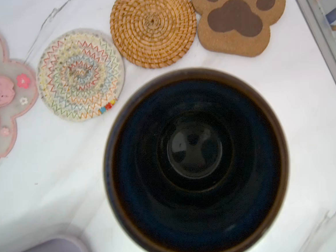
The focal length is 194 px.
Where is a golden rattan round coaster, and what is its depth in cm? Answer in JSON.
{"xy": [153, 23], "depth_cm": 24.2}
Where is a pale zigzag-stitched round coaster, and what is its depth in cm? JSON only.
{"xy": [79, 75], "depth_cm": 23.7}
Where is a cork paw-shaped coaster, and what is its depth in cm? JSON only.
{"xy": [239, 10], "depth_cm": 24.0}
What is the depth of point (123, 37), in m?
0.241
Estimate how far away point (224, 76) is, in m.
0.065
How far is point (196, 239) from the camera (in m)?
0.072
